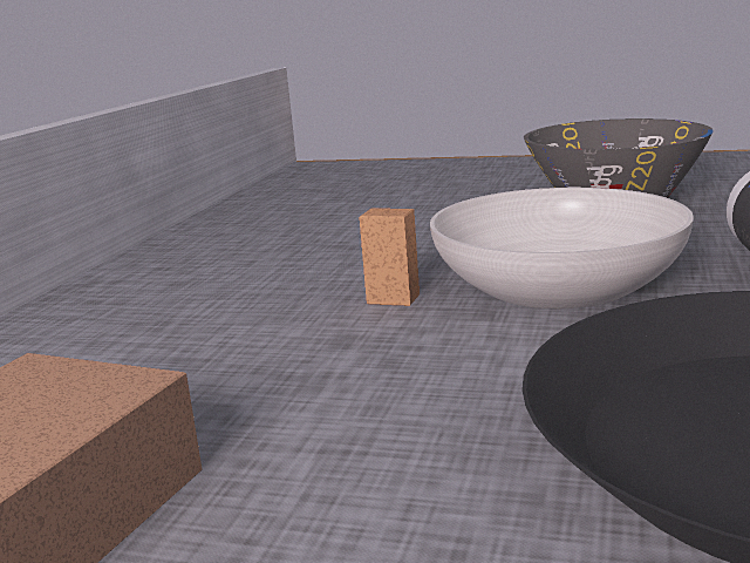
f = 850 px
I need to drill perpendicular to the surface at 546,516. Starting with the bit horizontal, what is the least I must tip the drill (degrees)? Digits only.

90

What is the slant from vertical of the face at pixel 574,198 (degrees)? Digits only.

12

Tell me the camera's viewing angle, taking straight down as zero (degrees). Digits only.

72

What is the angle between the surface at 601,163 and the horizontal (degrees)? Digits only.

62

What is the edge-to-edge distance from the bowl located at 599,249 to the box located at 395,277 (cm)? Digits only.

1

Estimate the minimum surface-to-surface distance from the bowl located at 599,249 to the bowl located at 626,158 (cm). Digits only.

7

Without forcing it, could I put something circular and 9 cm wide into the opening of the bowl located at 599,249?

Yes.

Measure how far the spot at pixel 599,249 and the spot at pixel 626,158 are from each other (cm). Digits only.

11

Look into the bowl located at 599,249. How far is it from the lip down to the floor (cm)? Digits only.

4

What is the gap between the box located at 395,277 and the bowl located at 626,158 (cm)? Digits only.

21

